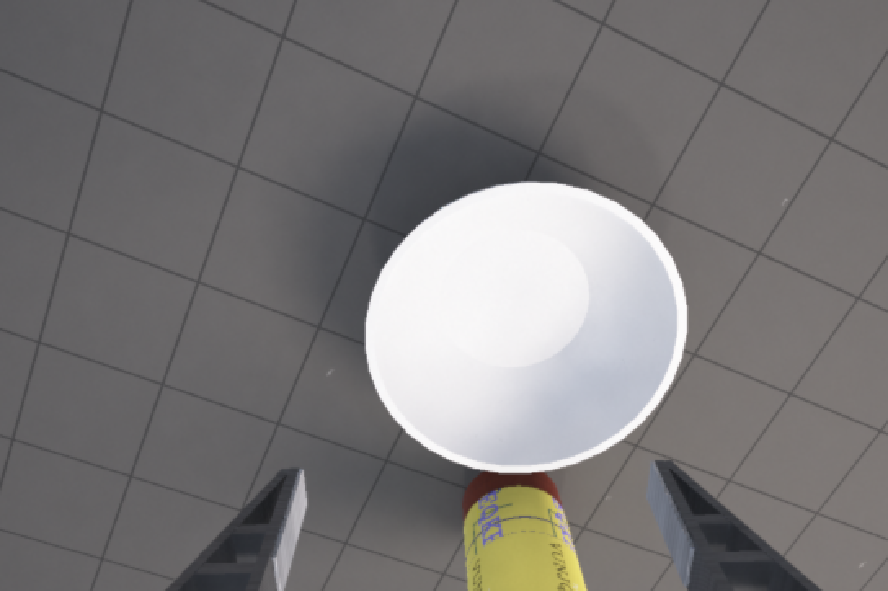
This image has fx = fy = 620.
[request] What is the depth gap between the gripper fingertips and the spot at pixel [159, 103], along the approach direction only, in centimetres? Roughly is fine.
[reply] 12 centimetres.
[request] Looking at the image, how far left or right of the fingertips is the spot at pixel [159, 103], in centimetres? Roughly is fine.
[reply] Left by 11 centimetres.
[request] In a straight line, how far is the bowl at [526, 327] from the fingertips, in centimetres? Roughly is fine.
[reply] 12 centimetres.
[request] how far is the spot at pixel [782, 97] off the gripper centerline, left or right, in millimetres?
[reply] Right by 120 millimetres.
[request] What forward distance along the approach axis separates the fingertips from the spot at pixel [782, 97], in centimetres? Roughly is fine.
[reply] 13 centimetres.
